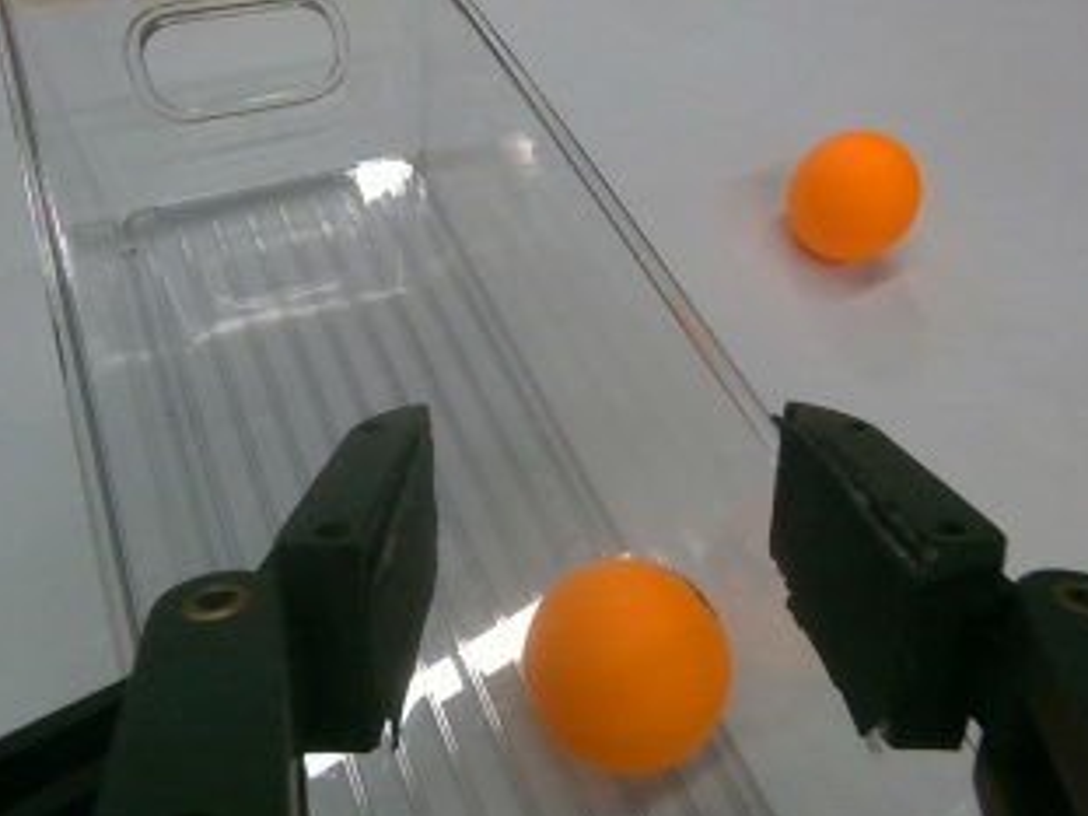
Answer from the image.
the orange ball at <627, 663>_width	4.1 cm.
